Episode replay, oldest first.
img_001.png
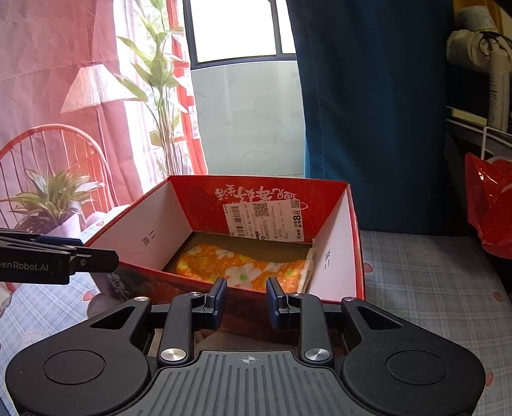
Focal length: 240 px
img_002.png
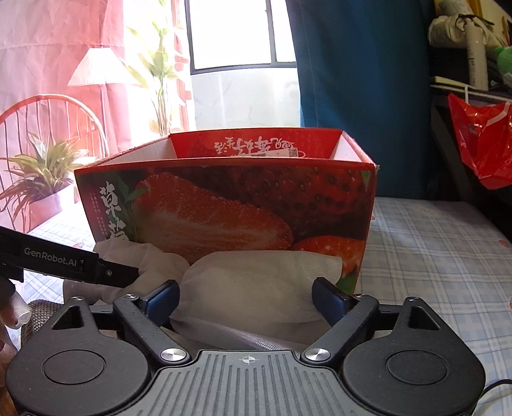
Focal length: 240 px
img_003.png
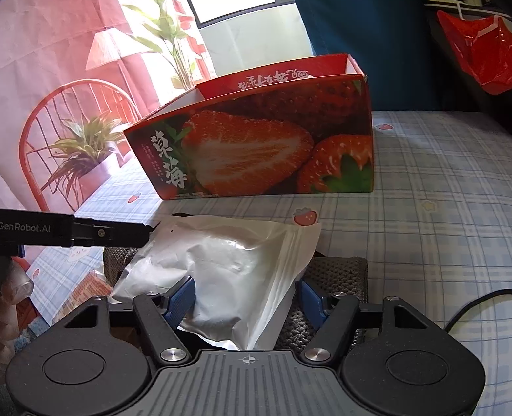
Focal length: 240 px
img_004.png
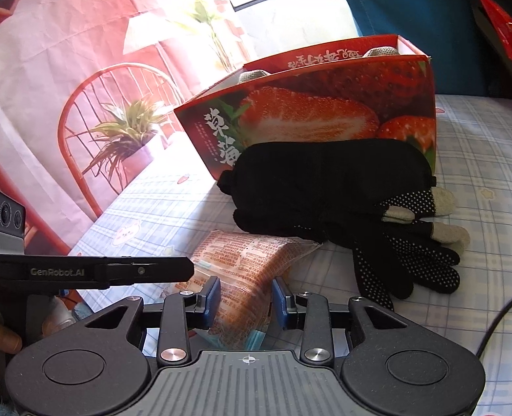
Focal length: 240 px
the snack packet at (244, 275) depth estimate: 14.7 cm
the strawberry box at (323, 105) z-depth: 21.9 cm
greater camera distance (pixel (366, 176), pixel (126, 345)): Pixel (366, 176)
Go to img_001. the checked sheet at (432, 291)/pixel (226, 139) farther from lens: Pixel (226, 139)
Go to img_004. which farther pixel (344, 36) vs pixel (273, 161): Pixel (344, 36)
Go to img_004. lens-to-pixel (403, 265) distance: 15.2 cm
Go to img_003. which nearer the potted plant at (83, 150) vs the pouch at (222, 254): The pouch
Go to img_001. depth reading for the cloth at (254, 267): 35.5 cm
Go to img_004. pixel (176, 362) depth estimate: 4.9 cm
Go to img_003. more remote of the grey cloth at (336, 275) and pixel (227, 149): Pixel (227, 149)
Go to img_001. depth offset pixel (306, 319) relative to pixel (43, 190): -35.1 cm
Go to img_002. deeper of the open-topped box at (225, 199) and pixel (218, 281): The open-topped box at (225, 199)
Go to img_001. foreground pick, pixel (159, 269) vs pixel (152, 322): Pixel (152, 322)
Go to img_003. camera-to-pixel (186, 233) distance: 18.4 cm
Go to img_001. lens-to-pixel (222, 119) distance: 196.4 cm
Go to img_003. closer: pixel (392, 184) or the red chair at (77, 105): Pixel (392, 184)
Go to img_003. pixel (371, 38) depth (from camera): 36.5 cm
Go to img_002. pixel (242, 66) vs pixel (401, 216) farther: Pixel (242, 66)
